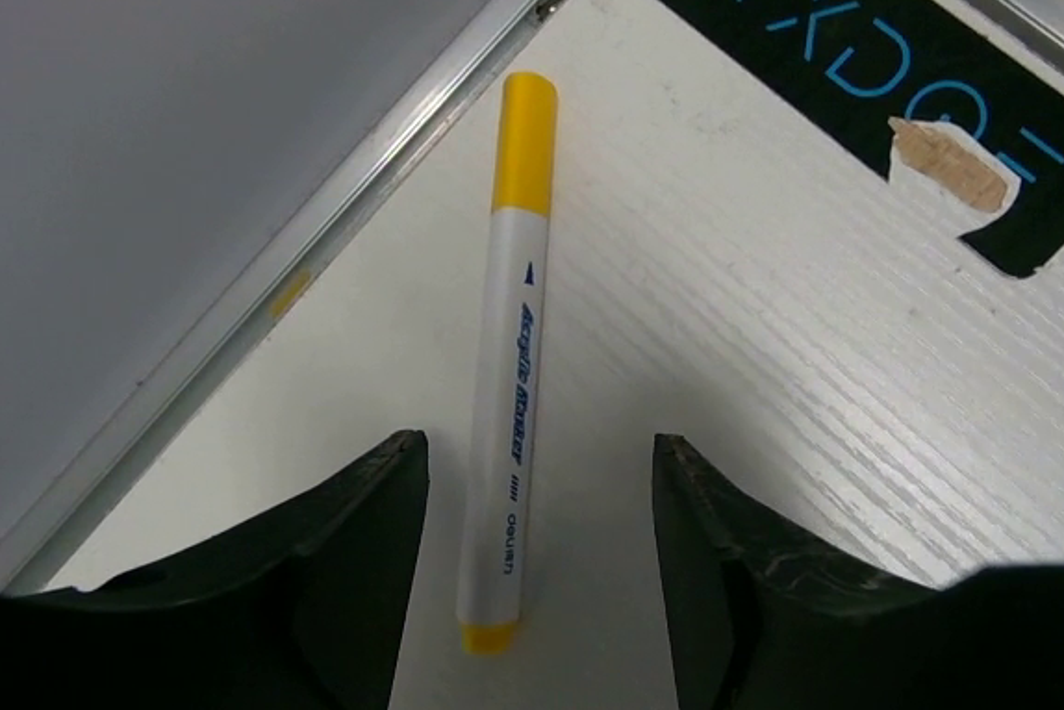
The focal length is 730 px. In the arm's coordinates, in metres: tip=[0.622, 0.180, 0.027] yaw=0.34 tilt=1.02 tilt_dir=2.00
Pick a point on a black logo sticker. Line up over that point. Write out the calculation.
Black logo sticker: at (874, 84)
Spot straight below the gripper: (543, 450)
Gap right in the image ≈ 0.071 m
Gap up in the image ≈ 0.077 m
Image right, in the arm's axes = (cos(yaw), sin(yaw)) = (cos(0.34), sin(0.34)) = (0.943, 0.333)
Image up, in the arm's axes = (-sin(yaw), cos(yaw)) = (-0.333, 0.943)
Move = gap right * image right + gap up * image up = 0.071 * (0.943, 0.333) + 0.077 * (-0.333, 0.943) = (0.041, 0.096) m
Target = tip + move = (0.622, 0.180) + (0.041, 0.096) = (0.663, 0.276) m
Distance to move = sqrt(0.041^2 + 0.096^2) = 0.104 m
Lined up before the move (within 0.02 m)? 0.104 >= 0.02, so no
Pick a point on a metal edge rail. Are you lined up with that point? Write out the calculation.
Metal edge rail: at (410, 121)
Spot straight below the gripper: (543, 450)
Gap right in the image ≈ -0.042 m
Gap up in the image ≈ 0.090 m
Image right, in the arm's axes = (cos(yaw), sin(yaw)) = (cos(0.34), sin(0.34)) = (0.943, 0.333)
Image up, in the arm's axes = (-sin(yaw), cos(yaw)) = (-0.333, 0.943)
Move = gap right * image right + gap up * image up = -0.042 * (0.943, 0.333) + 0.090 * (-0.333, 0.943) = (-0.070, 0.071) m
Target = tip + move = (0.622, 0.180) + (-0.070, 0.071) = (0.552, 0.251) m
Distance to move = sqrt((-0.070)^2 + 0.071^2) = 0.100 m
Lined up (within 0.02 m)? 0.100 >= 0.02, so no
